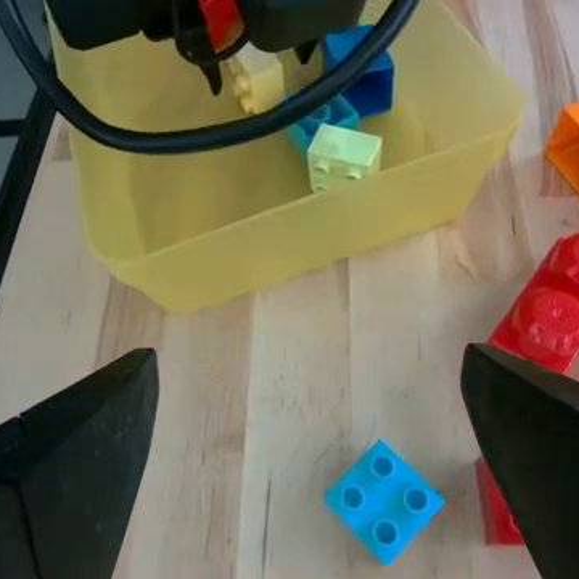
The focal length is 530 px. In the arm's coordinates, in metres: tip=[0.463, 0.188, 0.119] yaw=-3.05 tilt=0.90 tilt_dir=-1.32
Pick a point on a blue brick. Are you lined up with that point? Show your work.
Blue brick: pixel (385, 499)
Going straight down, the gripper lands at: (353, 469)
Error right in the picture ≈ 0.011 m
Error up in the picture ≈ -0.010 m
Picture right, in the arm's axes = (cos(yaw), sin(yaw)) = (cos(-3.05), sin(-3.05)) = (-0.996, -0.091)
Picture up, in the arm's axes = (-sin(yaw), cos(yaw)) = (0.091, -0.996)
Move = error right * picture right + error up * picture up = 0.011 * (-0.996, -0.091) + (-0.010) * (0.091, -0.996) = (-0.012, 0.009) m
Target = tip + move = (0.463, 0.188) + (-0.012, 0.009) = (0.451, 0.197) m
Distance to move = sqrt((-0.012)^2 + 0.009^2) = 0.015 m
Lined up (within 0.02 m)? 0.015 < 0.02, so yes
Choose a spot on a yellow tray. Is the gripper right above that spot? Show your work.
Yellow tray: pixel (291, 209)
Going straight down, the gripper lands at: (353, 469)
Error right in the picture ≈ -0.015 m
Error up in the picture ≈ 0.094 m
Picture right, in the arm's axes = (cos(yaw), sin(yaw)) = (cos(-3.05), sin(-3.05)) = (-0.996, -0.091)
Picture up, in the arm's axes = (-sin(yaw), cos(yaw)) = (0.091, -0.996)
Move = error right * picture right + error up * picture up = -0.015 * (-0.996, -0.091) + 0.094 * (0.091, -0.996) = (0.023, -0.092) m
Target = tip + move = (0.463, 0.188) + (0.023, -0.092) = (0.486, 0.096) m
Distance to move = sqrt(0.023^2 + (-0.092)^2) = 0.095 m
Lined up (within 0.02 m)? 0.095 >= 0.02, so no
